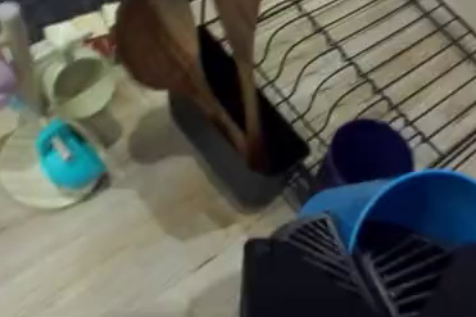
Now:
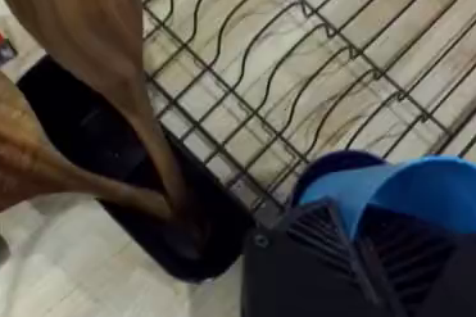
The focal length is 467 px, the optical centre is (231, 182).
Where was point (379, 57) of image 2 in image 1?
[392, 96]
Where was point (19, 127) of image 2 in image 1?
[188, 44]
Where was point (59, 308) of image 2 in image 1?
[139, 229]
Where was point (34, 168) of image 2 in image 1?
[188, 72]
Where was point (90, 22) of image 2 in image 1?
[233, 0]
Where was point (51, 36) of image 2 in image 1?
out of view
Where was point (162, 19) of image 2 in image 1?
hidden
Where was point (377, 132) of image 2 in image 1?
hidden
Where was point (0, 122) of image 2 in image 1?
[180, 38]
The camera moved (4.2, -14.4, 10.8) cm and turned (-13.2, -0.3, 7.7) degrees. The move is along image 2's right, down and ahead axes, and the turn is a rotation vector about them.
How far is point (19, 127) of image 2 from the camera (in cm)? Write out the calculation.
Match in image 1: (188, 44)
Lens distortion: small
With the camera's turn undone = (188, 44) rotated by (13.2, 0.3, -7.7) degrees = (159, -76)
Shift in y = -76 - 127 = -203 px
Pixels from centre = -76 - 182 = -258 px
Depth = (focal length * move down - pixels from centre * move ahead) / shift = (467 * (-14.4) - (-258) * 10.8) / (-203) = (-6724.8 - (-2786.4)) / (-203) = -3938.4 / (-203) = 19.4 cm
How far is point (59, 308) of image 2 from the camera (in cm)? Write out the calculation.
Match in image 1: (139, 229)
Lens distortion: small
With the camera's turn undone = (139, 229) rotated by (13.2, 0.3, -7.7) degrees = (141, 133)
Shift in y = 133 - 308 = -175 px
Pixels from centre = 133 - 182 = -49 px
Depth = (focal length * move down - pixels from centre * move ahead) / shift = (467 * (-14.4) - (-49) * 10.8) / (-175) = (-6724.8 - (-529.2)) / (-175) = -6195.6 / (-175) = 35.4 cm
